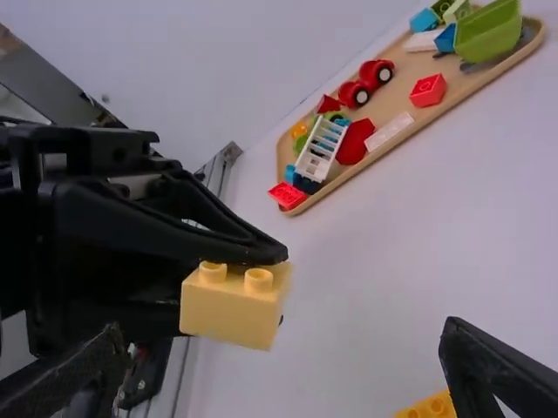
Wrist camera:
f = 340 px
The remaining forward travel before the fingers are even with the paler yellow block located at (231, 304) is 1.7 centimeters.
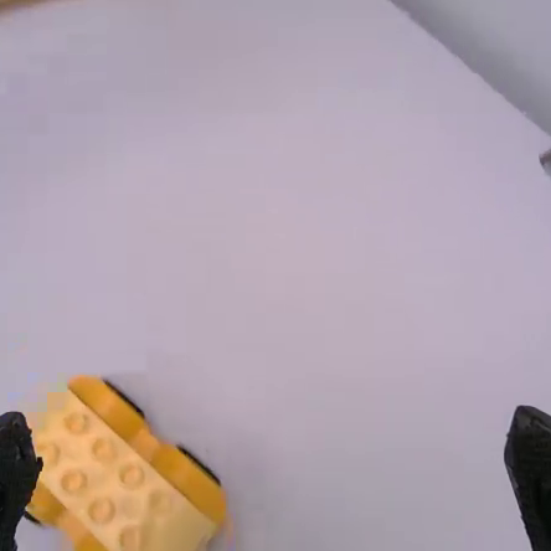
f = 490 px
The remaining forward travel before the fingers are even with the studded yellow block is 6.1 centimeters.
